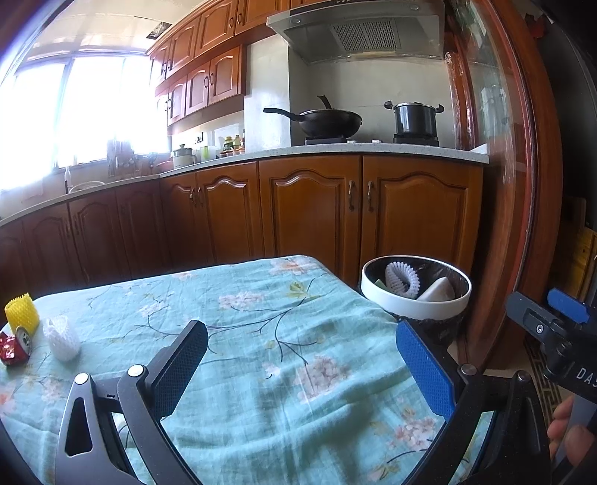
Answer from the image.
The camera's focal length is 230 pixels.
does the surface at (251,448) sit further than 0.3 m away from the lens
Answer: Nope.
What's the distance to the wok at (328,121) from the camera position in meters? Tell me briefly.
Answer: Around 0.940 m.
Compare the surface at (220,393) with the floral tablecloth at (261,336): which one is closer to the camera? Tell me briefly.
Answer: The surface at (220,393) is closest.
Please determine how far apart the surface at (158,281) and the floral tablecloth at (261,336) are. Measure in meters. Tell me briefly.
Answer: roughly 0.302 m
